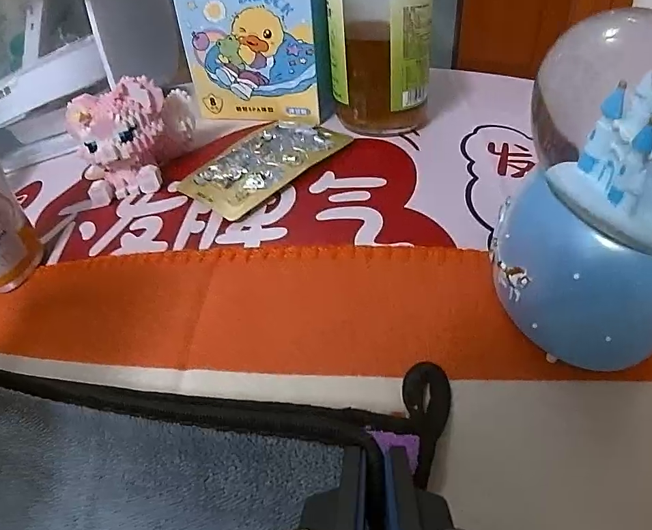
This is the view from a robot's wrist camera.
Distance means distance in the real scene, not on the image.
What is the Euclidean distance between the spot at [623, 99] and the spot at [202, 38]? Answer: The spot at [623, 99] and the spot at [202, 38] are 30.8 cm apart.
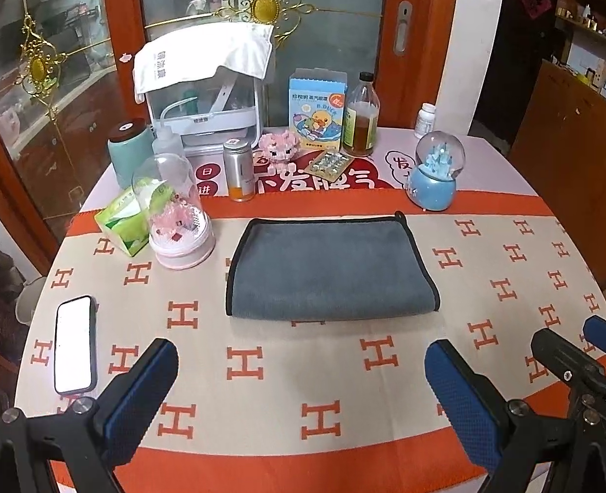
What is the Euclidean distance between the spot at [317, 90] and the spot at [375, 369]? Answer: The spot at [317, 90] and the spot at [375, 369] are 54.4 cm apart.
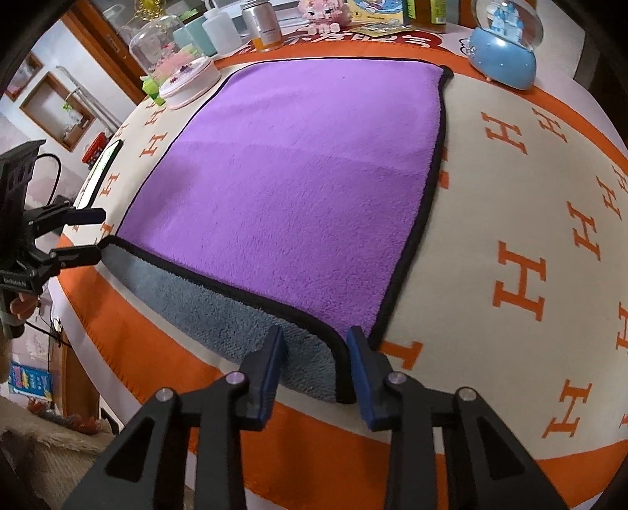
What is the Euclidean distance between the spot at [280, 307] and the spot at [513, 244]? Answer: The spot at [280, 307] and the spot at [513, 244] are 15.9 cm apart.
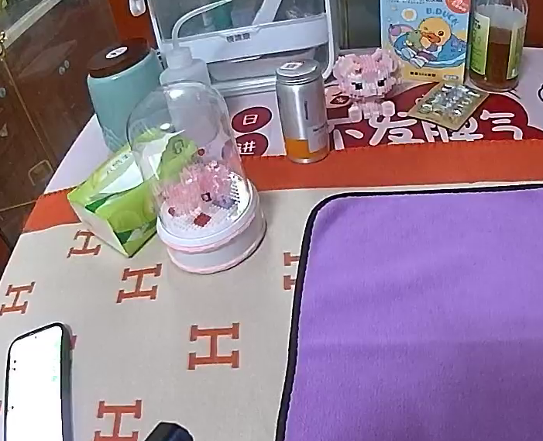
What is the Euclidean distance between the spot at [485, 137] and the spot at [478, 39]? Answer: The spot at [485, 137] and the spot at [478, 39] are 15.3 cm apart.
